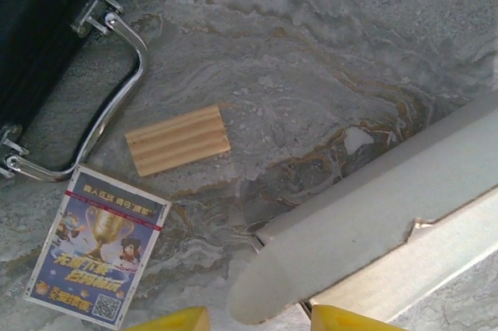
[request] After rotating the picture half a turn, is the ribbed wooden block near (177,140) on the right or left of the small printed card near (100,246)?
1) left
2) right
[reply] 1)
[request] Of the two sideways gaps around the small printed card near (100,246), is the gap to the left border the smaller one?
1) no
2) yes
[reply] 2)
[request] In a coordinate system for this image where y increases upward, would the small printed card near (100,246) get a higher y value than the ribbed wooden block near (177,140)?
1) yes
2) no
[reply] 2)
